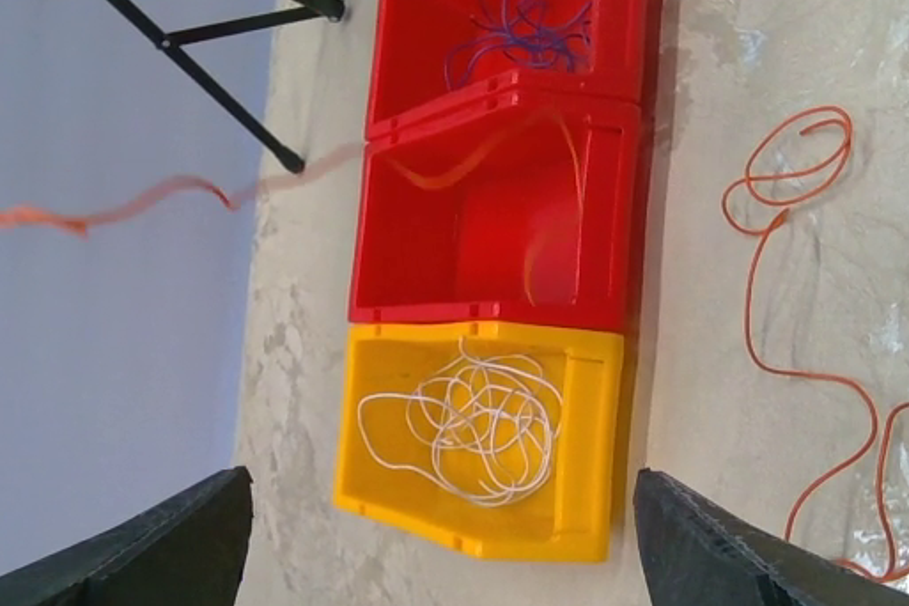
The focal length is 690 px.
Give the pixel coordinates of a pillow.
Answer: not visible
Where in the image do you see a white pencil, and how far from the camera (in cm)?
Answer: no white pencil visible
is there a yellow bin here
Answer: yes
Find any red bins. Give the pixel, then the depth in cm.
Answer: (470, 247), 48.7 cm
